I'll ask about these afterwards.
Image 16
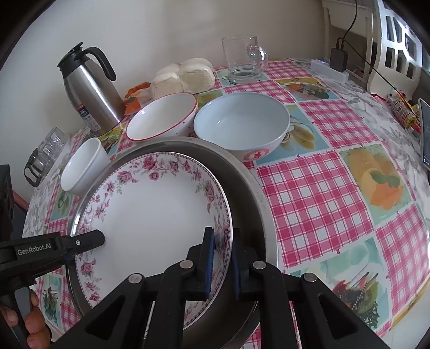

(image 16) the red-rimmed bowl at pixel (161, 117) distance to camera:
265 mm
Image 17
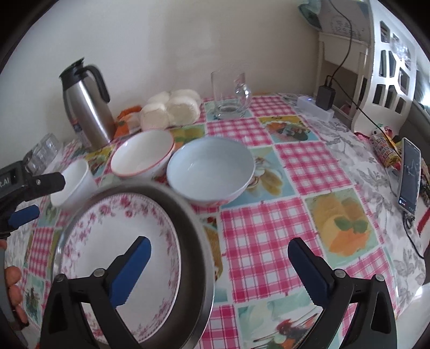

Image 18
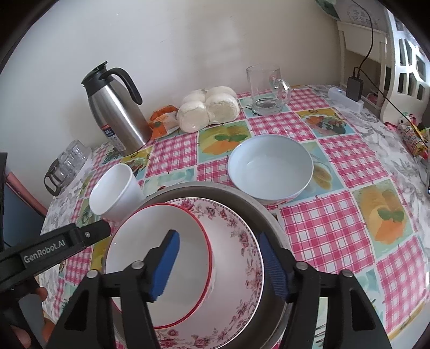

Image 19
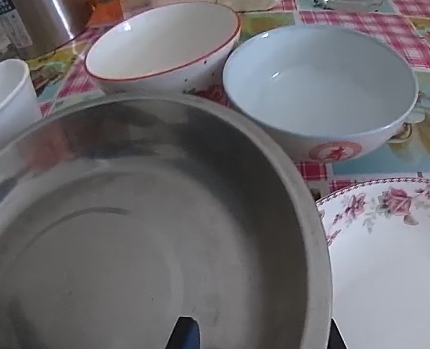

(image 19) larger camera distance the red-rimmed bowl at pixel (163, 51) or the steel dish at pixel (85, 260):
The red-rimmed bowl
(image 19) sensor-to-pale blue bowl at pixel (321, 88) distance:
224 mm
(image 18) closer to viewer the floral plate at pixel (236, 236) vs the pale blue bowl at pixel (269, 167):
The floral plate
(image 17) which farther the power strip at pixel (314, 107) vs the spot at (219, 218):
The power strip at pixel (314, 107)
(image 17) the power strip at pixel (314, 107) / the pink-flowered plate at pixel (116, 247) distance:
547 mm
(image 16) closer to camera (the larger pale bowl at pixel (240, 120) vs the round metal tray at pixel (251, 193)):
The round metal tray
